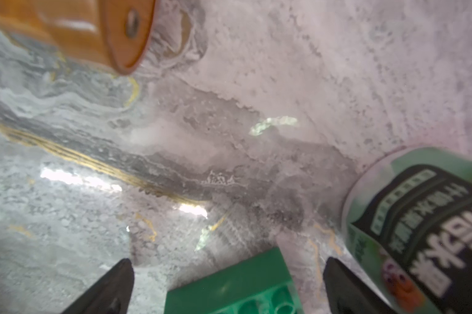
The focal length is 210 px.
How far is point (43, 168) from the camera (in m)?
0.080
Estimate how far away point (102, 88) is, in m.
0.073
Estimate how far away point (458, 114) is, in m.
0.093
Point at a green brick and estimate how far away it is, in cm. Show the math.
Location: (235, 298)
Edge pixels: (166, 294), (297, 294)
Apparent span = 297 - 166 = 131 px
True span ~ 6.5 cm
Depth = focal length * true span / apparent span = 210 * 6.5 / 131 = 10.4 cm
